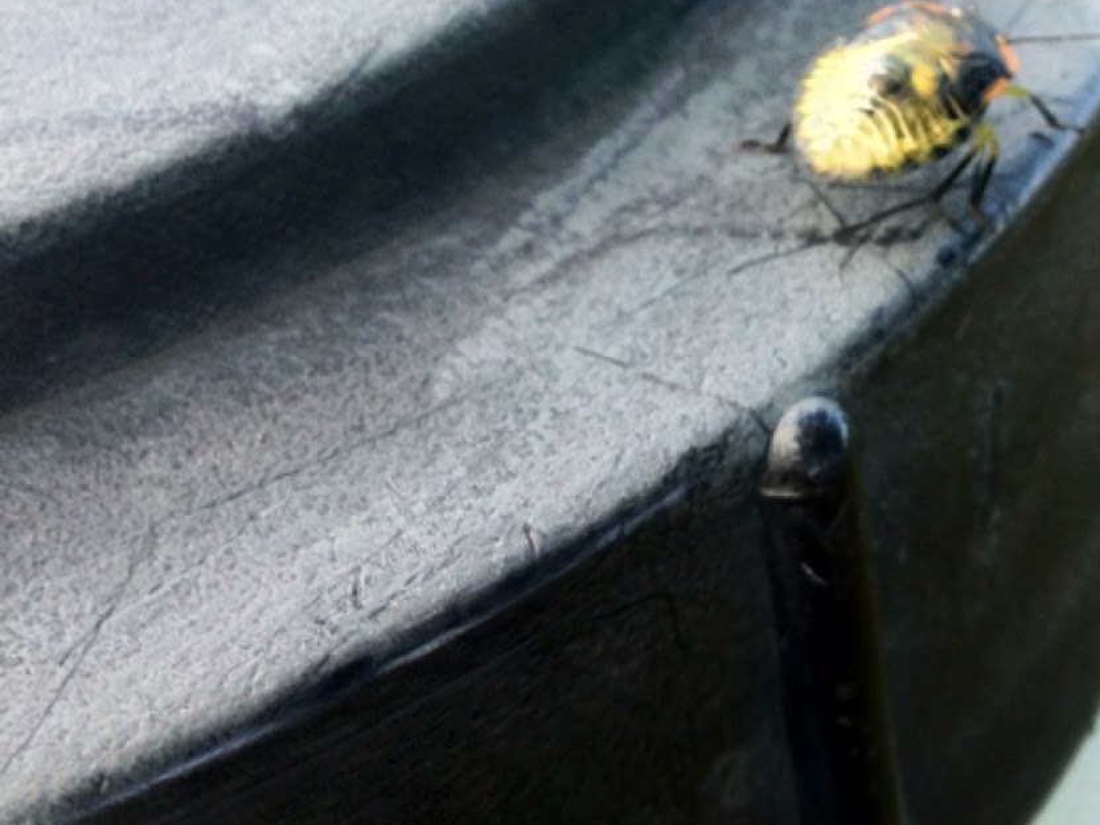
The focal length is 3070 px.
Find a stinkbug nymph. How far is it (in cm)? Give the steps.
Location: (907, 98)
Endpoints: (746, 146), (1079, 35)
Size in pixels = √((1079 − 746)² + (146 − 35)²) = 351 px
Actual size ≈ 1.4 cm
Depth = focal length × actual size ÷ size in pixels = 3070 × 1.4 ÷ 351 = 12.2 cm
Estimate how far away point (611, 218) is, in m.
0.120
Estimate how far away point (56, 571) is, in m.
0.108
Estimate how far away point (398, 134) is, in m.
0.117
